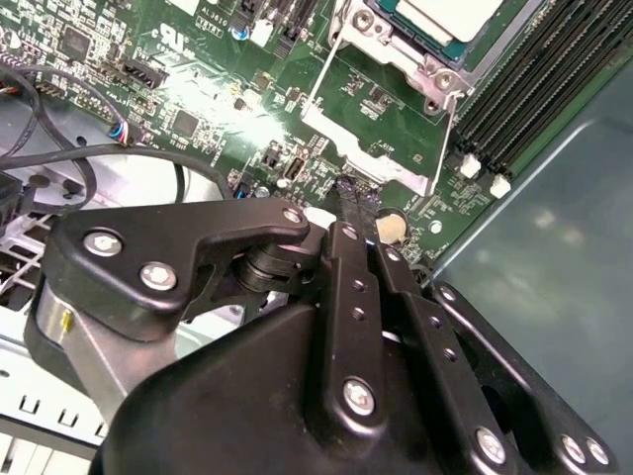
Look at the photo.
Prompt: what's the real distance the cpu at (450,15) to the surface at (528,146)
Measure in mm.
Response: 79 mm

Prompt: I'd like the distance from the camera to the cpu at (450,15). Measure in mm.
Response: 164 mm

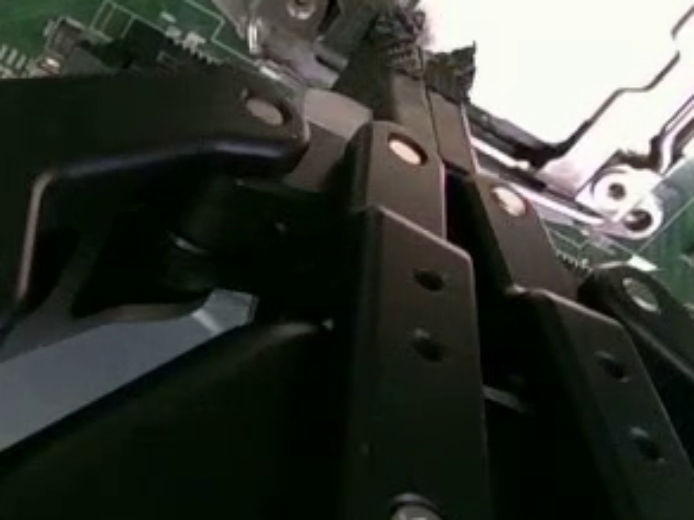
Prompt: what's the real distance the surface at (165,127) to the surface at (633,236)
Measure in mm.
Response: 119 mm

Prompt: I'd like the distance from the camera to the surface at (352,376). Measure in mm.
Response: 77 mm

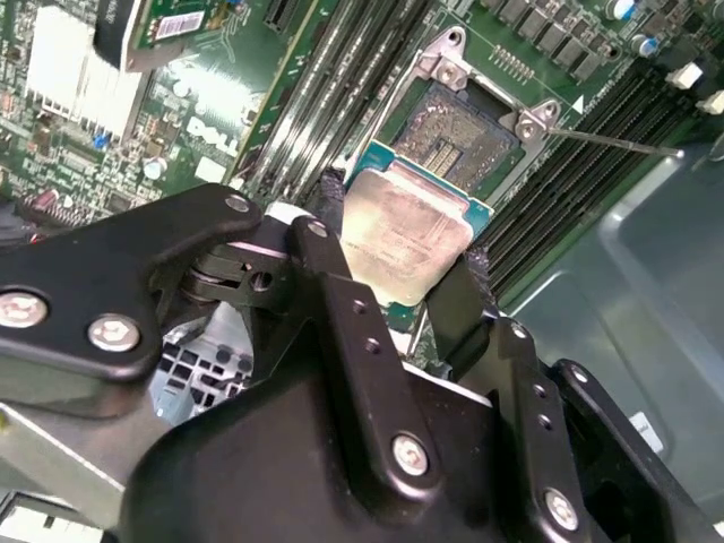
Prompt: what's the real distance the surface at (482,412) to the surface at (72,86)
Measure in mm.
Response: 218 mm

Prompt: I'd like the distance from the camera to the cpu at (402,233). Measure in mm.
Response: 142 mm

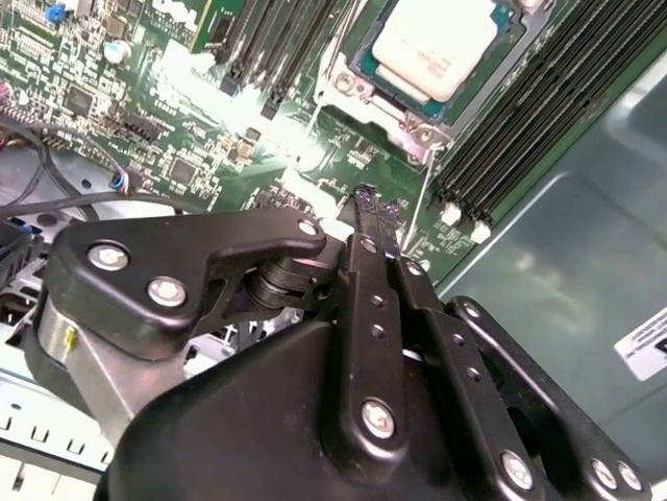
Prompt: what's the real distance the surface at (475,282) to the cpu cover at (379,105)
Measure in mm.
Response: 109 mm

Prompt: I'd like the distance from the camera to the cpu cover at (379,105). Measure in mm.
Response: 195 mm

